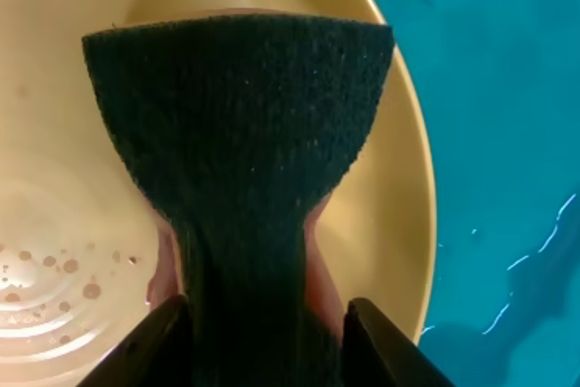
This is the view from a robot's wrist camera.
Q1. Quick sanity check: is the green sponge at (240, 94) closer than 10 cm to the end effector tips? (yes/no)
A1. Yes

